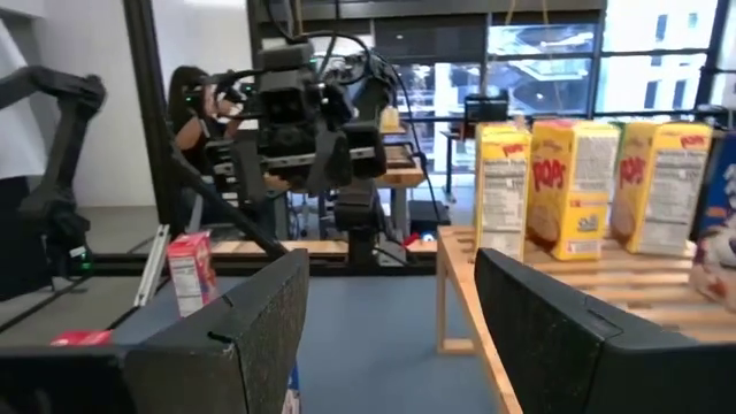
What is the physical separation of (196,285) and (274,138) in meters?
0.299

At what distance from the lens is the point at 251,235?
2.350 feet

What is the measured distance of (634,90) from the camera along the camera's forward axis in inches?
158.96

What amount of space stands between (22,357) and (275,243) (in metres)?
0.702

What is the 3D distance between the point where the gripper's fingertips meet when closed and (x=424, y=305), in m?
0.539

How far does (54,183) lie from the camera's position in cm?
69.5

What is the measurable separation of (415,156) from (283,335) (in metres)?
2.001

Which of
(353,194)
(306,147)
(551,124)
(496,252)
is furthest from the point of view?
(353,194)

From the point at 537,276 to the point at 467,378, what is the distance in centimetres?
41.6

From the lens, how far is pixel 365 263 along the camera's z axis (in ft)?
2.336

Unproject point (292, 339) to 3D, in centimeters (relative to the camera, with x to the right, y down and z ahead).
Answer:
(-1.7, 3.2, 8.9)

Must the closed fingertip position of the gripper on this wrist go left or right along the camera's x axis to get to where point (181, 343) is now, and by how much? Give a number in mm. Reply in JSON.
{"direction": "left", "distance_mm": 39}

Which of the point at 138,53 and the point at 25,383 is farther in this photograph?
the point at 138,53

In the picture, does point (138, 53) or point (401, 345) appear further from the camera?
point (138, 53)

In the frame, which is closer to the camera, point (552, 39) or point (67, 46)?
point (67, 46)

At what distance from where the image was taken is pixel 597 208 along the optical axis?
327mm

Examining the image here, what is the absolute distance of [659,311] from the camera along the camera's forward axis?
26.7cm

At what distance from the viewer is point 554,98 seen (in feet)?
13.666

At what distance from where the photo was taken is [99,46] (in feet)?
11.026

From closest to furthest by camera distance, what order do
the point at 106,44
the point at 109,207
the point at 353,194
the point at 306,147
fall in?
the point at 306,147 < the point at 353,194 < the point at 106,44 < the point at 109,207

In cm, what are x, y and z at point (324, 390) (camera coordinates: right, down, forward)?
(-4.4, 21.5, 43.6)

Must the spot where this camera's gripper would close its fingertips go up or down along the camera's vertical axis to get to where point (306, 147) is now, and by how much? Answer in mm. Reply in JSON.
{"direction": "up", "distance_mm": 79}

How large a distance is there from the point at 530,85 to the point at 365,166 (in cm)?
437.2

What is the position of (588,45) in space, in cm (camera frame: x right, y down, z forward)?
(244.0, -173.9, 400.3)

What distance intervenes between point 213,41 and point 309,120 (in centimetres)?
366.5

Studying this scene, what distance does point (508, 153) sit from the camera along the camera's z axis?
31.6 centimetres

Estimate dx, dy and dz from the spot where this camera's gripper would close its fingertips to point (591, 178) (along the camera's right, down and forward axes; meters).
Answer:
(0.188, -0.042, 0.212)
